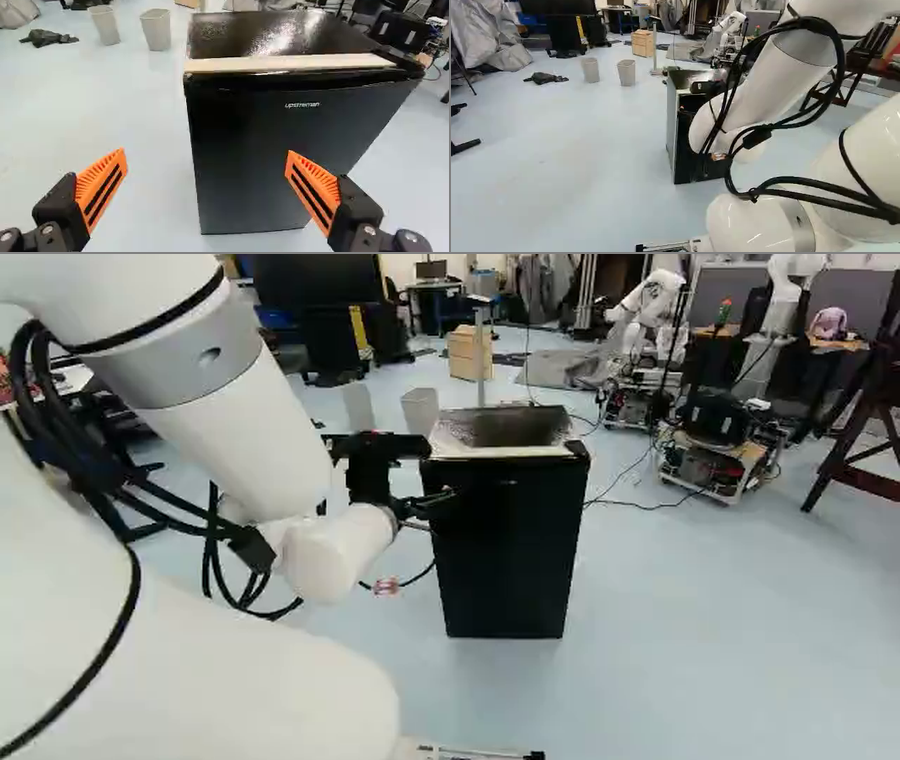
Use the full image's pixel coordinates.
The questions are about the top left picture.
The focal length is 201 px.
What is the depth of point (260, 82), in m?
0.38
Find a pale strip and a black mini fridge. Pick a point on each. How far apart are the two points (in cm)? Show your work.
Pale strip: at (293, 62), depth ≈ 41.1 cm
Black mini fridge: at (293, 118), depth ≈ 43.8 cm
Difference in the image plane ≈ 11.5 cm
Depth difference = 43.8 - 41.1 = 2.7 cm
Distance = √(difference in the image plane² + depth difference²) = √(11.5² + 2.7²) = 11.8 cm
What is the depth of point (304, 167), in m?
0.15
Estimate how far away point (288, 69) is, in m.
0.39
